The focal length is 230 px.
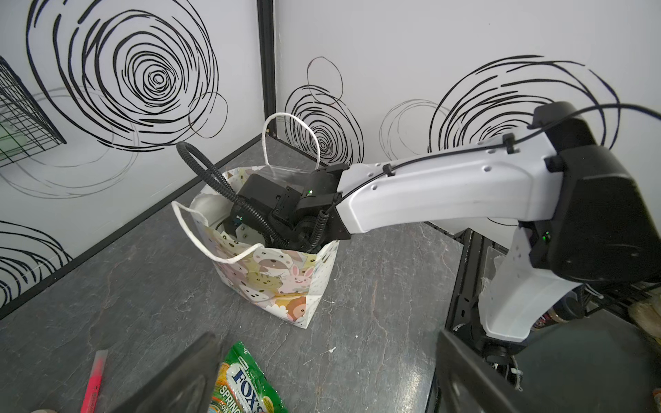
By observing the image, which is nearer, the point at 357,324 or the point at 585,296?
the point at 357,324

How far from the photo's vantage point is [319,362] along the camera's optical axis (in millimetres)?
431

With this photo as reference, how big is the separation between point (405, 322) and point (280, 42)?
0.750 metres

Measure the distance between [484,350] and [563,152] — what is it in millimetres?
348

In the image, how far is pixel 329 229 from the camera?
265 millimetres

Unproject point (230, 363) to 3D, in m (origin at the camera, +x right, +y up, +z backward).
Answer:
(-0.156, -0.233, -0.370)

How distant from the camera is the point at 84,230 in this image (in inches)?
19.52

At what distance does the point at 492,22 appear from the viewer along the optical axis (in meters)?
0.410

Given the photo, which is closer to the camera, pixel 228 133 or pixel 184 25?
pixel 184 25

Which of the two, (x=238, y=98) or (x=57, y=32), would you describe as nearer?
(x=57, y=32)

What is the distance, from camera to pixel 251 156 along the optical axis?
0.738 metres

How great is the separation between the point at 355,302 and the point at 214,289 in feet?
0.982

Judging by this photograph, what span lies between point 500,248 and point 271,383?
2.157ft

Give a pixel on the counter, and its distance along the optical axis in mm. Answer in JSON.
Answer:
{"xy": [376, 286], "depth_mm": 536}

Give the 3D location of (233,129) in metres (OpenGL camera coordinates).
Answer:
(-0.297, 0.231, -0.723)

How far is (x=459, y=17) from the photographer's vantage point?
16.87 inches

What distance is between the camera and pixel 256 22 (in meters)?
0.617

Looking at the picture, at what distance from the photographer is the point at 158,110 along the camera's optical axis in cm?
52.0

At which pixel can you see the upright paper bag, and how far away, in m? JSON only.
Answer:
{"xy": [279, 279], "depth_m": 0.322}

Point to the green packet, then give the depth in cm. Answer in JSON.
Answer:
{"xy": [247, 379], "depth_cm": 37.3}
